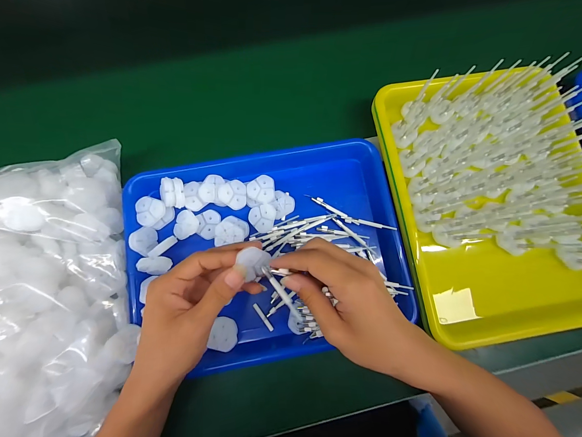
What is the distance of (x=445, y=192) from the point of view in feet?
1.050

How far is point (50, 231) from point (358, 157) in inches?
15.05

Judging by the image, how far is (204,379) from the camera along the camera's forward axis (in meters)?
0.311

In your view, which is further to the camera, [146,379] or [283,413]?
[283,413]

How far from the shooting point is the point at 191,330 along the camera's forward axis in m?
0.201

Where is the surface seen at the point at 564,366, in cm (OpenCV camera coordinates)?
(103.8, 56.1, 94.0)

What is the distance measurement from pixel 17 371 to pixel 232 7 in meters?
0.748

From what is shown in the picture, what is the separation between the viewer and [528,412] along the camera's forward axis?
0.246 meters

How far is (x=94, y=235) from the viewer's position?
0.285 metres

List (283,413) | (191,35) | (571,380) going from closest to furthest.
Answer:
(283,413) < (191,35) < (571,380)

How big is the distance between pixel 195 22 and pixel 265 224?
0.583 metres

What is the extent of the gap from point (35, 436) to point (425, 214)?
0.475 m

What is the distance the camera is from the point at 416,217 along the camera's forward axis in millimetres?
323

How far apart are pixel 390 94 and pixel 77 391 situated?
1.596ft

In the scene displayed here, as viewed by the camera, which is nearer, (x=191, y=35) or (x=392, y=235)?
(x=392, y=235)

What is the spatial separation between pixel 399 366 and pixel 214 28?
0.768 m

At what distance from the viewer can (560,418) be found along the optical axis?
94.7cm

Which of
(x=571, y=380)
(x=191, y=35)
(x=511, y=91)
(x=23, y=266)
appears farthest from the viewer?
(x=571, y=380)

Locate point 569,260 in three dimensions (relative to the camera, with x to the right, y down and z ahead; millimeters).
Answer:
(346, 53, 307)

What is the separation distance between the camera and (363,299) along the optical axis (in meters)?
0.177

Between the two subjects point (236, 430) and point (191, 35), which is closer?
point (236, 430)

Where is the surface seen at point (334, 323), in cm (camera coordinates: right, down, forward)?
(3.4, 8.3, 19.5)

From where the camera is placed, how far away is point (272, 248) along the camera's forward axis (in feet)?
1.042
